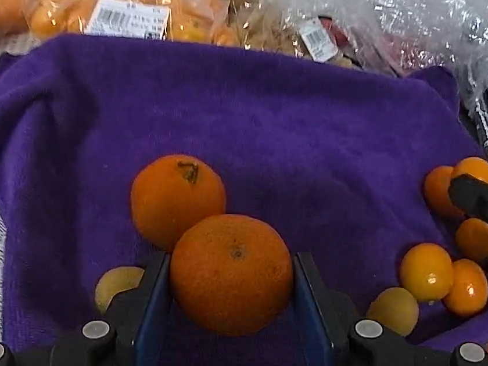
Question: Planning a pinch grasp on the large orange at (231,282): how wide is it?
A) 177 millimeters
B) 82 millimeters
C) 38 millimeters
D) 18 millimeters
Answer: C)

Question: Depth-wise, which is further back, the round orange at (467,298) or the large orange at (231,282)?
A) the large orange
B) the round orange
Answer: B)

